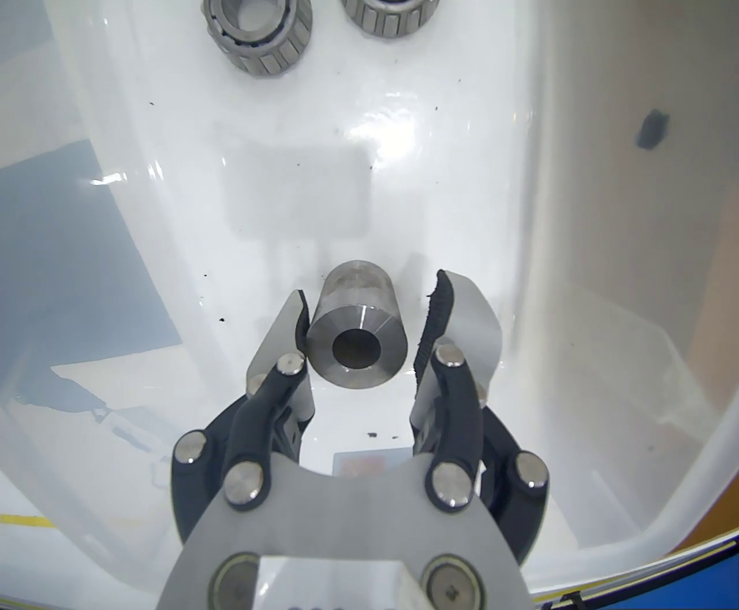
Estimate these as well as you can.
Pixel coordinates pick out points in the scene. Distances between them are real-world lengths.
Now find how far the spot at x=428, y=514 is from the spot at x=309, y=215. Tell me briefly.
It's about 118 mm.
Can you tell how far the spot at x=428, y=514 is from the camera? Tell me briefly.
About 53 mm from the camera.
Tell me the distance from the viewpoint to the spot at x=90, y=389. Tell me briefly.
Its depth is about 181 mm.
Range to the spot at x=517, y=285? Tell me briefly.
The depth is 143 mm.
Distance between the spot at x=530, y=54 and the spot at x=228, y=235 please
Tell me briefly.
My estimate is 152 mm.
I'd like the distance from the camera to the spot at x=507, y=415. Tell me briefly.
Somewhere near 183 mm.
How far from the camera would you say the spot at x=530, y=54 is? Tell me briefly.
I'd estimate 101 mm.
